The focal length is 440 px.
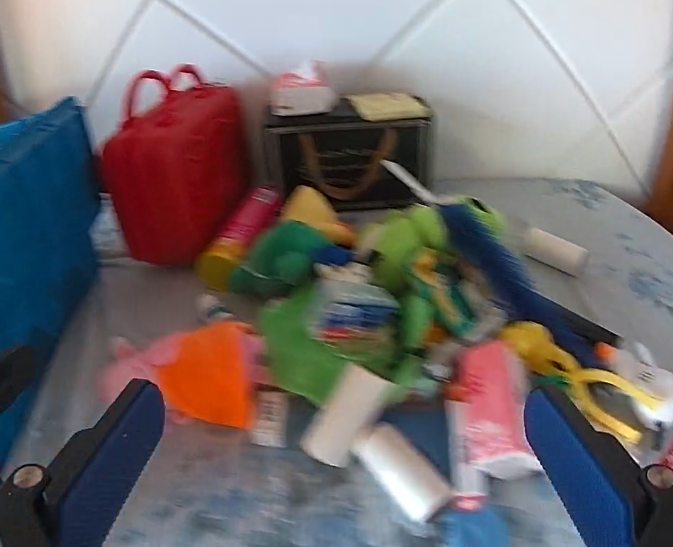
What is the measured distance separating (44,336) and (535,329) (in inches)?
22.94

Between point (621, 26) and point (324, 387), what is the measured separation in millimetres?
852

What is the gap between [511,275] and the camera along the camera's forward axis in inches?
19.16

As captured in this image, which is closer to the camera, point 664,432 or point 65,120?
point 664,432

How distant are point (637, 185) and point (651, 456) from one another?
73.2 cm

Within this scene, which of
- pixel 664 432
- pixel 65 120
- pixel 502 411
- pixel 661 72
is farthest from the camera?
pixel 661 72

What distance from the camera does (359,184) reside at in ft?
2.37

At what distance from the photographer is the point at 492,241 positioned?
1.678 feet

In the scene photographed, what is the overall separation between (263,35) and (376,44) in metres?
0.21

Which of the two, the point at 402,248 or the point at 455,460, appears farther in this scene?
the point at 402,248

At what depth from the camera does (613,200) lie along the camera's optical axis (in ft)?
2.50

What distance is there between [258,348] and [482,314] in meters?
0.24

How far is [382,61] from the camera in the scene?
2.357ft

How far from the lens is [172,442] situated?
1.414 ft

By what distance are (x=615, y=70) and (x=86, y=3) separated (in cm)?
107.8

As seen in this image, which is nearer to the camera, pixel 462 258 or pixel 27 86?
pixel 462 258

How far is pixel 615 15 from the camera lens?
60.2 cm

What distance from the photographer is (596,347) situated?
439 millimetres

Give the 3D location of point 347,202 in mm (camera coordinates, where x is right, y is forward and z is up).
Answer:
(19, 745, 122)

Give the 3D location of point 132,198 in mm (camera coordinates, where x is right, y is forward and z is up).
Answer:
(-291, 561, 104)

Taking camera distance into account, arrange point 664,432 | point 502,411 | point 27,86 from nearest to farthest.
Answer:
point 502,411 < point 664,432 < point 27,86

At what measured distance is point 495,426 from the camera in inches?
13.14

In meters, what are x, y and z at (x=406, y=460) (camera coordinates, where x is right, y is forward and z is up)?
(0.063, 0.365, -0.171)
